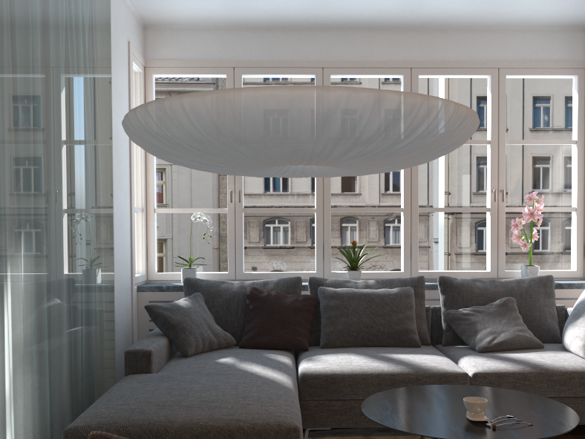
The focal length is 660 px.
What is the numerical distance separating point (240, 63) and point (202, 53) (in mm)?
308

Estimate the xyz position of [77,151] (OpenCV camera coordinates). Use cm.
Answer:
(-113, -36, 349)

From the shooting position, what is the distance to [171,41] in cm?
517

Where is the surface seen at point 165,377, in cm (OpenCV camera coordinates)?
(-66, 82, 338)

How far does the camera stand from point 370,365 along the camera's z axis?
3711 mm

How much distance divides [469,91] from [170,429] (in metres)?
55.0

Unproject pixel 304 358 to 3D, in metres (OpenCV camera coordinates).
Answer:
(0.07, 0.85, 4.00)

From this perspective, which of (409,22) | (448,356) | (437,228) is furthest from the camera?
(437,228)

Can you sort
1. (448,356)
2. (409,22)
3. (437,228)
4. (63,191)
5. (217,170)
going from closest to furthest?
(217,170) < (63,191) < (448,356) < (409,22) < (437,228)

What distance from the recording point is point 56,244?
315 cm

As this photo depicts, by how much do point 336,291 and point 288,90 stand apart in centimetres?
250

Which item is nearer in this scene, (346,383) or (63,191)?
(63,191)

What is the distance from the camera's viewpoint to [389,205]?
192ft

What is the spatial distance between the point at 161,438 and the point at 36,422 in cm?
64

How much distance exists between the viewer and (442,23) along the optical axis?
5092 mm

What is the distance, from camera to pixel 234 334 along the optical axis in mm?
4357

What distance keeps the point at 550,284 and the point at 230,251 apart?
2.37m

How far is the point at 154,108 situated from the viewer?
230 cm

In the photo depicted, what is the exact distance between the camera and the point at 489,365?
12.2ft

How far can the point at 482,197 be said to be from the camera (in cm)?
5339

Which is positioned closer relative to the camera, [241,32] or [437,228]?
[241,32]

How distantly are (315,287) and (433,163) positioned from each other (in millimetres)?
54407
